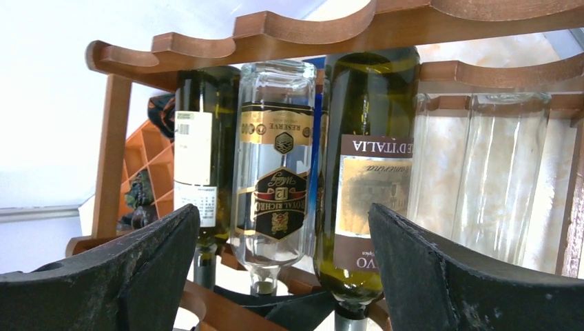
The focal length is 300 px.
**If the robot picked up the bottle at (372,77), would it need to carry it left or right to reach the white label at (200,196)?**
left

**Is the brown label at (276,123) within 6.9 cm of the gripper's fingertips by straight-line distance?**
nope

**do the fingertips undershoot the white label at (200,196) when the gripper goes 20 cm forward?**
nope

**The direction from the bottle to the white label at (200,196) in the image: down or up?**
down

